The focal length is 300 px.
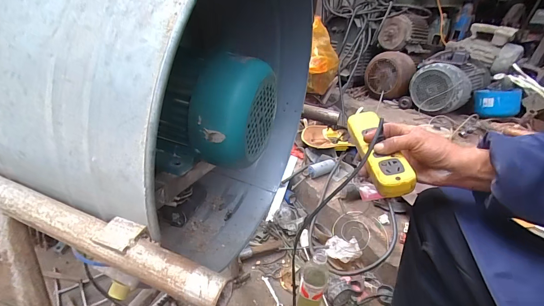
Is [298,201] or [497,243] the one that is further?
[298,201]

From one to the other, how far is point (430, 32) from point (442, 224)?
1.901 metres

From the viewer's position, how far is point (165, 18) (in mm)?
185

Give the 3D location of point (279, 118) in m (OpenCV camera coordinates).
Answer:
(0.014, -0.064, 0.550)

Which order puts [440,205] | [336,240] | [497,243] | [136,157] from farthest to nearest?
[336,240] > [440,205] > [497,243] > [136,157]

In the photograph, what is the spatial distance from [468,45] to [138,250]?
1.938 m

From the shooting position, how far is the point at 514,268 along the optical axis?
1.334 feet

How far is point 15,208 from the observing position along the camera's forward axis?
0.240m

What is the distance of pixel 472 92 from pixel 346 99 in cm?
60.6

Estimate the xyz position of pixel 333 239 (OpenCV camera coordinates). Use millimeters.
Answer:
(214, 303, 1038)

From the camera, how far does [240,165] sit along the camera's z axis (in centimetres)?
36.7

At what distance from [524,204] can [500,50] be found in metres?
1.569

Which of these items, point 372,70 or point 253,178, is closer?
point 253,178

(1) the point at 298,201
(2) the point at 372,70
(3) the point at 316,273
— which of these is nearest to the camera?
(3) the point at 316,273

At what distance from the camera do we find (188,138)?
338 millimetres

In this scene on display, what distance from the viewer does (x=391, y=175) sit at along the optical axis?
17.19 inches

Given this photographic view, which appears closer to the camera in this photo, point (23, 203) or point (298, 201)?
point (23, 203)

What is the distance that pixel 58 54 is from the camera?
0.204 m

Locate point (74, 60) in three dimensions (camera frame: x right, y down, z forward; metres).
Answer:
(-0.134, -0.062, 0.201)

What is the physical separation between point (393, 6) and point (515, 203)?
1.557 meters

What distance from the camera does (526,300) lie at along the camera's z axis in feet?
1.225

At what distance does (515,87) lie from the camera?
146.7 centimetres

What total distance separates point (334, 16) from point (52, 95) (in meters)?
1.848
